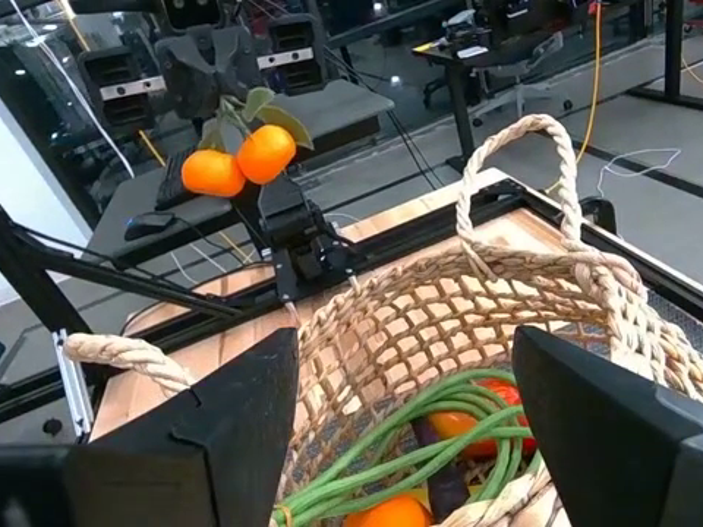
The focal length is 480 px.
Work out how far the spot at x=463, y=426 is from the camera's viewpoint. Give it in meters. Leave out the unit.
0.39
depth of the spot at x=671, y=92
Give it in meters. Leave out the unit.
2.78
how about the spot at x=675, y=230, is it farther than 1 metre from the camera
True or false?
true
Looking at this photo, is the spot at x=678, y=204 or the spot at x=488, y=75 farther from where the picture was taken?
spot at x=488, y=75
